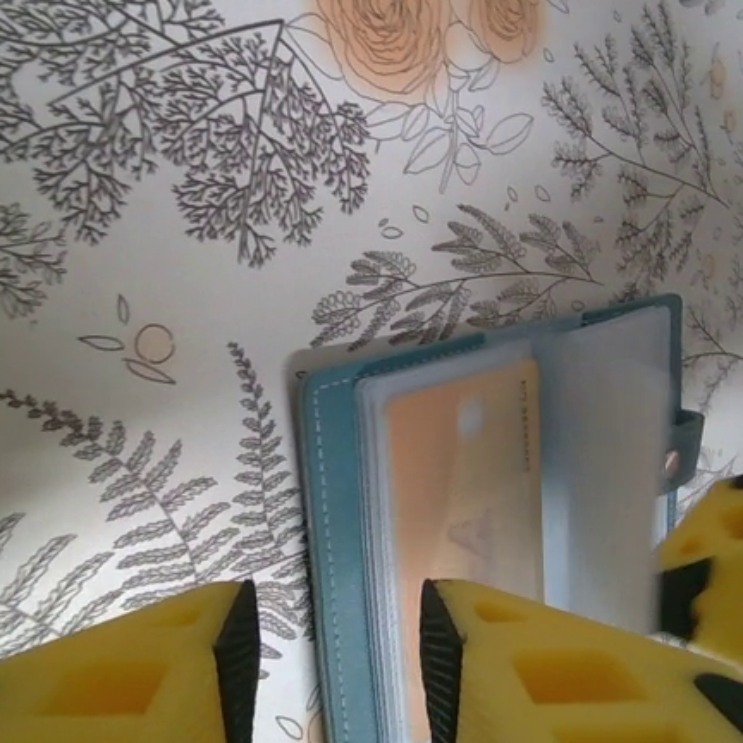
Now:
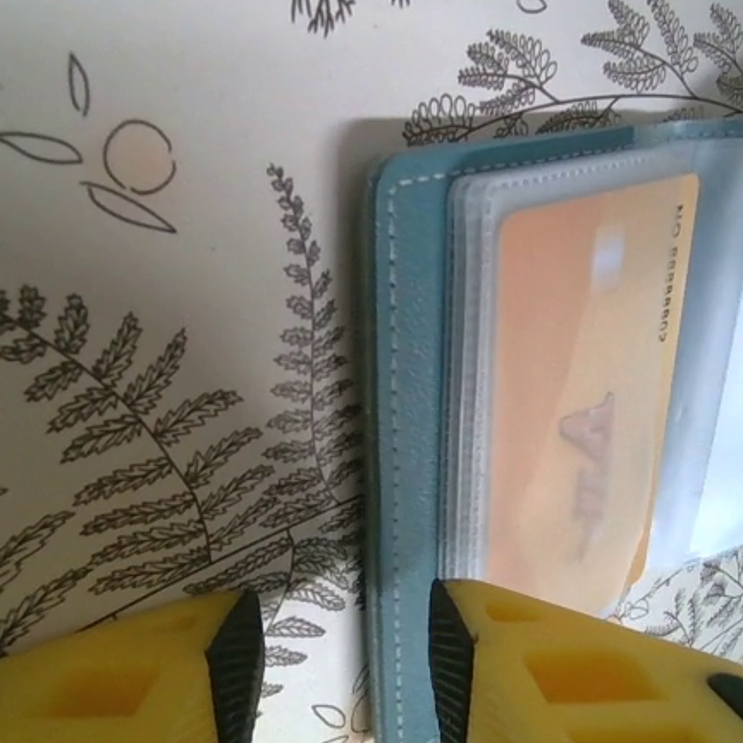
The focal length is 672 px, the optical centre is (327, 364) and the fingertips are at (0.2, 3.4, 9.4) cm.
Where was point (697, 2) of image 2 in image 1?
[517, 215]
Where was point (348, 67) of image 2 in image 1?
[274, 284]
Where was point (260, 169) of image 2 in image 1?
[224, 345]
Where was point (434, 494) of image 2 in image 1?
[359, 563]
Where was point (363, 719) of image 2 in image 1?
[319, 735]
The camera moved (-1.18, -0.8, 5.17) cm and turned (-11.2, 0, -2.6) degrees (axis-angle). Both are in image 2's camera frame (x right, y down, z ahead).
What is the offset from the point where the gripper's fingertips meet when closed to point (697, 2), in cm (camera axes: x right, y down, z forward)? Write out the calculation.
Same point in image 1: (517, 215)
Lens distortion: small
Corrected for the turn = (517, 215) rotated by (11.2, 0, 2.6) degrees = (539, 79)
Shift in x = 539 - 697 = -158 px
Pixels from centre = 539 - 327 = 212 px
Depth = (focal length × move right - pixels from centre × move ahead) / shift = (672 × (-1.18) - 212 × 5.17) / (-158) = (-792.96 - 1096.04) / (-158) = -1889 / (-158) = 12.0 cm
Right of the camera = (x - centre x) × depth / focal length = (697 - 327) × 12.0 / 672 = 6.6 cm
Down from the camera = (y - centre y) × depth / focal length = (2 - 364) × 12.0 / 672 = -6.5 cm
Offset = (right, down, depth) - fingertips = (6.6, -6.5, 12.0) - (0.2, 3.4, 9.4) = (6.4, -9.9, 2.6) cm
Between the fingers? no
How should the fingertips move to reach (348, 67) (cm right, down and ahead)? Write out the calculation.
Same point in image 1: (274, 284)
Lens distortion: small
Corrected for the turn = (274, 284) rotated by (11.2, 0, 2.6) degrees = (279, 143)
Shift in y = 143 - 67 = 76 px
Pixels from centre = 143 - 364 = -221 px
Depth = (focal length × move down - pixels from centre × move ahead) / shift = (672 × (-0.8) - (-221) × 5.17) / 76 = (-537.6 - (-1142.57)) / 76 = 604.97 / 76 = 8.0 cm
Right of the camera = (x - centre x) × depth / focal length = (348 - 327) × 8.0 / 672 = 0.2 cm
Down from the camera = (y - centre y) × depth / focal length = (67 - 364) × 8.0 / 672 = -3.5 cm
Offset = (right, down, depth) - fingertips = (0.2, -3.5, 8.0) - (0.2, 3.4, 9.4) = (0.0, -6.9, -1.4) cm
Between the fingers? no
